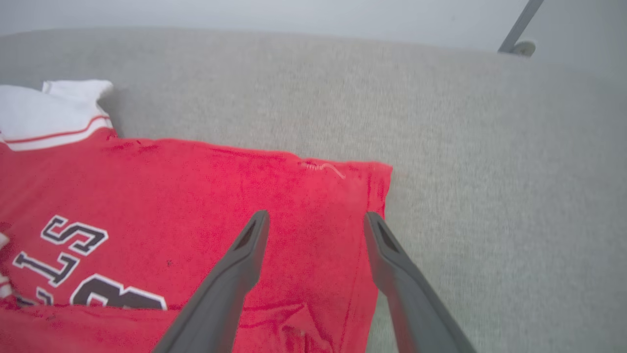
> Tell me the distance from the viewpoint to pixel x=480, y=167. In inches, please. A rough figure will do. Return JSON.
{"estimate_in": 8}
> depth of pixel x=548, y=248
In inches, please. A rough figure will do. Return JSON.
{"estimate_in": 7}
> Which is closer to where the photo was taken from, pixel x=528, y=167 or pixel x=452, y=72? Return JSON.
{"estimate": "pixel x=528, y=167"}
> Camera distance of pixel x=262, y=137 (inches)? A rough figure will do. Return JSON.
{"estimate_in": 9}
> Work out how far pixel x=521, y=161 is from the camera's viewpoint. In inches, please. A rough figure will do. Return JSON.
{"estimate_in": 9}
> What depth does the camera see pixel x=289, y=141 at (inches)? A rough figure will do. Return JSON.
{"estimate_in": 9}
